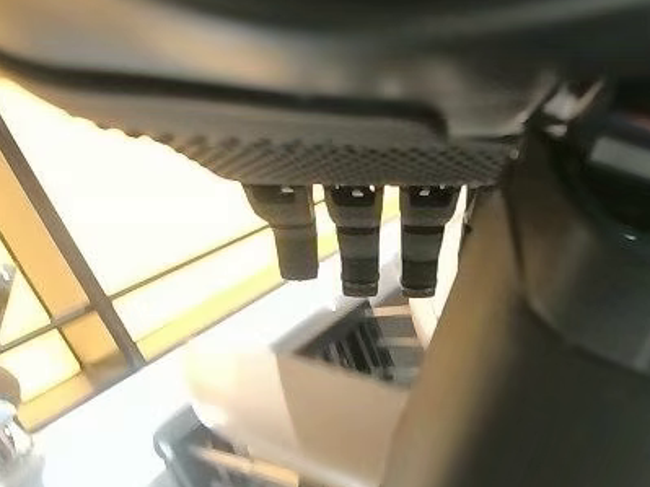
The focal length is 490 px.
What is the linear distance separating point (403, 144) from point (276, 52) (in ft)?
0.081

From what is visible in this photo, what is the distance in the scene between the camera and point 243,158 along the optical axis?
8.2 centimetres

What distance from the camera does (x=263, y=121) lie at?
6.9 cm

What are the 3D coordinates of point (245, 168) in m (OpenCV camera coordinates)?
(-0.012, -0.012, 0.085)

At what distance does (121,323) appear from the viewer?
48.1 centimetres

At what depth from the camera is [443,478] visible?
0.207 ft

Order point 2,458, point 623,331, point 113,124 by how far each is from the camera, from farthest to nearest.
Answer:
point 2,458 → point 113,124 → point 623,331

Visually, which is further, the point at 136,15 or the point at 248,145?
the point at 248,145

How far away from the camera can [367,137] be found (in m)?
0.072

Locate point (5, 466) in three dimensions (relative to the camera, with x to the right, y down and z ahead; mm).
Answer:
(-193, 137, 320)

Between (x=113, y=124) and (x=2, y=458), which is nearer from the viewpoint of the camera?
(x=113, y=124)

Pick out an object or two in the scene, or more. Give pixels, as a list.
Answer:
- cream plate [246,385]

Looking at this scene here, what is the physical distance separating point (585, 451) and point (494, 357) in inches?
0.66

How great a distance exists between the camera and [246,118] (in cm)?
6.9

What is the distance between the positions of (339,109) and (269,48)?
0.51 inches

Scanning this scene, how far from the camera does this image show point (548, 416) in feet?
0.181

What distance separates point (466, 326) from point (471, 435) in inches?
0.57

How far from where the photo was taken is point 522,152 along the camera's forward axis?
58mm
